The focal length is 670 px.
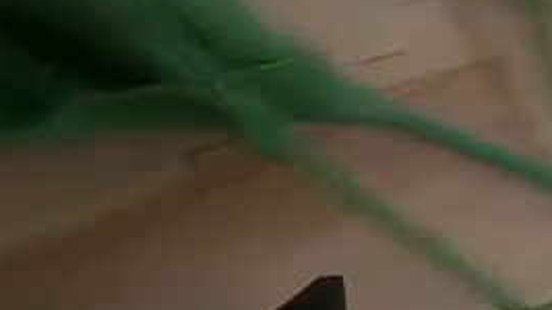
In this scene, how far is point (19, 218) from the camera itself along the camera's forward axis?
4.56 inches

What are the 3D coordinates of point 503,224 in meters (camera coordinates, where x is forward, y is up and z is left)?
(0.151, -0.016, -0.054)

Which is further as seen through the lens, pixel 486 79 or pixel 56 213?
pixel 486 79

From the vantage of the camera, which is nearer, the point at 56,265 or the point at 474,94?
the point at 56,265

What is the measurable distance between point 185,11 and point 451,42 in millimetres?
56

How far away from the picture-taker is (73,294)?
0.395 ft

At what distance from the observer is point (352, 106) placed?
0.132 m

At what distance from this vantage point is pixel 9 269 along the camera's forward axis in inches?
4.59

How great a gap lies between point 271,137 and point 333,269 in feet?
0.102

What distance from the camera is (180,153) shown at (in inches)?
4.84

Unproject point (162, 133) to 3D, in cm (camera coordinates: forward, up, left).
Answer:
(12.1, 0.4, 1.9)

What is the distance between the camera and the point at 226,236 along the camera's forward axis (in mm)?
128

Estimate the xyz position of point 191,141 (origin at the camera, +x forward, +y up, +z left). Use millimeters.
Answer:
(123, 2, 14)

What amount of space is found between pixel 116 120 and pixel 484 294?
92mm

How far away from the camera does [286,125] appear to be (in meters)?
0.129

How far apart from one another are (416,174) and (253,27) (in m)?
0.046

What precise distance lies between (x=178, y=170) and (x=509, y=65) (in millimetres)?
76

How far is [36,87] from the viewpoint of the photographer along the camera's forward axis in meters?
0.112

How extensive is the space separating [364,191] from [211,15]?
1.82 inches

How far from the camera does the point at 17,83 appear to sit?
0.111 meters

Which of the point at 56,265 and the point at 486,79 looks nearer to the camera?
the point at 56,265
